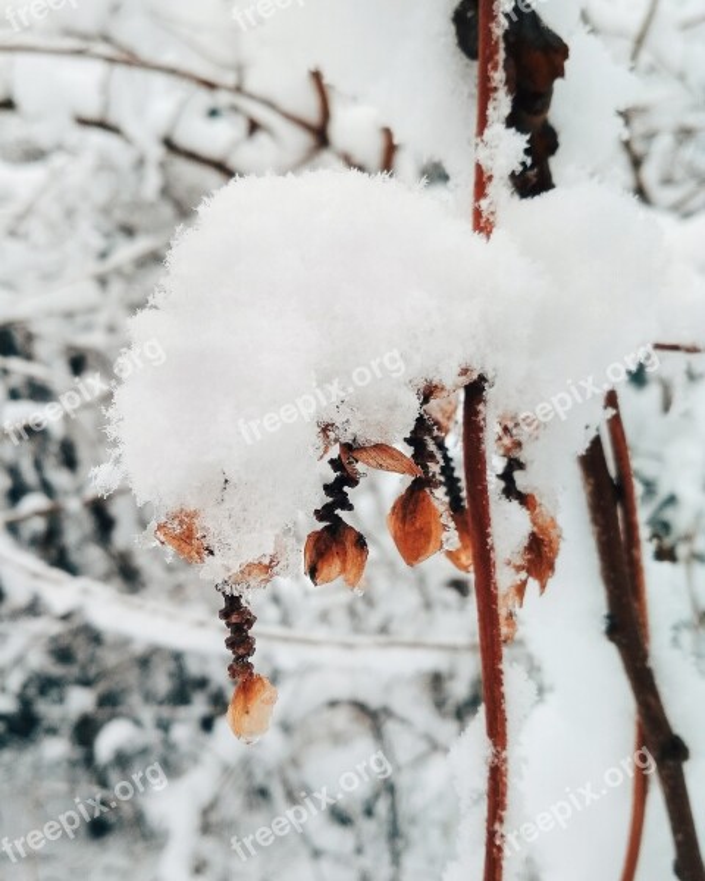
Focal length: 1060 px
**Question:** What distance is the dried seed pod @ (x=416, y=524) from the camera at?
**Answer:** 14.7 cm

**Question:** How far away from the viewer does the brown dried leaf @ (x=541, y=544) sit?
**Answer:** 17.0 cm

**Question:** What distance is the curled brown petal @ (x=335, y=554) from the camera at?
**Answer:** 14.1 cm

**Question:** Camera-wise, the point at (x=174, y=475) or the point at (x=689, y=709), which is closer?
**Answer:** the point at (x=174, y=475)

**Question:** In the actual world, the brown dried leaf @ (x=541, y=544) is how far from the curled brown petal @ (x=335, y=554)?
**Answer:** 4.4 cm

**Question:** What distance is there between the dried seed pod @ (x=416, y=524) and the point at (x=174, y=475)?
**Answer:** 3.5 cm

